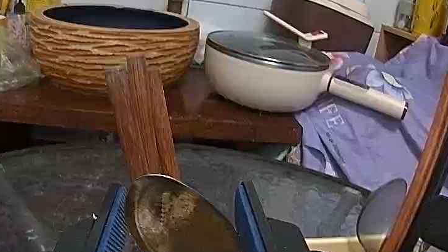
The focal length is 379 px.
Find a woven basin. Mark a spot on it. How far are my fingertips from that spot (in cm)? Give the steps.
Where the fingertips would meet: pixel (183, 192), depth ≈ 13.1 cm
Woven basin: pixel (116, 44), depth ≈ 68.0 cm
Ahead = object depth - fingertip depth = 68.0 - 13.1 = 54.9 cm
Right of the fingertips ≈ -12.3 cm
Down from the fingertips ≈ -12.6 cm
Distance = √(ahead² + right² + down²) = √(54.9² + (-12.3)² + (-12.6)²) = 57.7 cm
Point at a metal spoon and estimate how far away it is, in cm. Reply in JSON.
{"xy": [184, 229], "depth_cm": 12.1}
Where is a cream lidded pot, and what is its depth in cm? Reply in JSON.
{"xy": [270, 68], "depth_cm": 71.4}
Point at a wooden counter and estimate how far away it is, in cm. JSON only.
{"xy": [60, 105], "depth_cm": 68.3}
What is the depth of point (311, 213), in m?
0.465
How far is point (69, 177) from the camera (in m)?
0.472
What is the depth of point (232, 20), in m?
1.138
